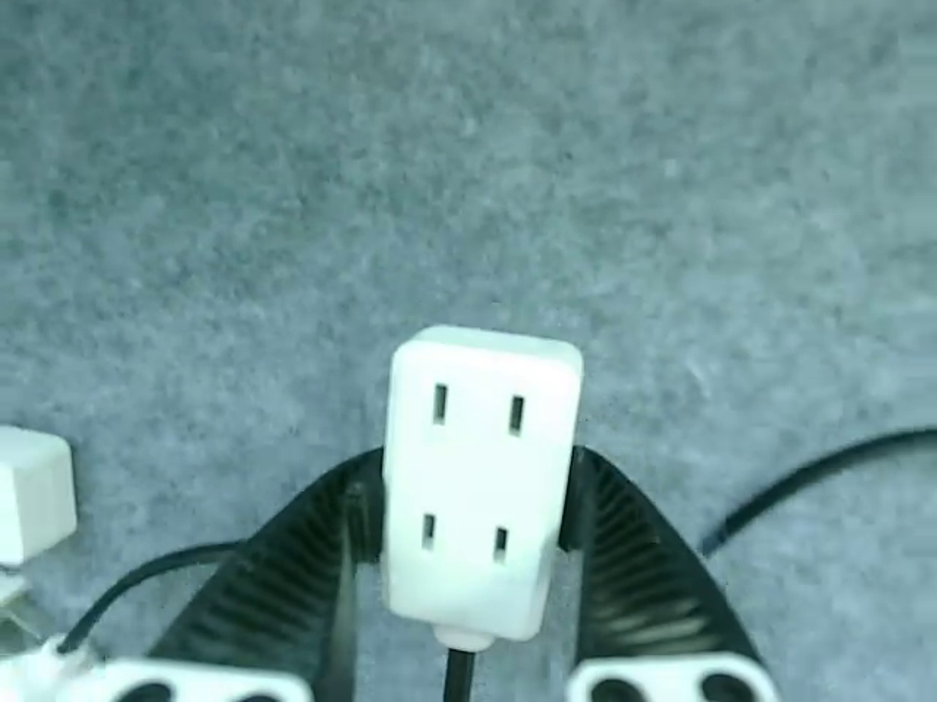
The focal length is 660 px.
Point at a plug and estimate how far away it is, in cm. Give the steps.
Location: (37, 483)
Edges: (38, 432), (38, 552)
Size in the image = 552 − 432 = 120 px
Physical size ≈ 3.1 cm
Depth = focal length × physical size ÷ size in the image = 660 × 3.1 ÷ 120 = 17.1 cm
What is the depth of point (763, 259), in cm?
14.8
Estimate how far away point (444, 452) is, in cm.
11.0
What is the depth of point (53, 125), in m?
0.159
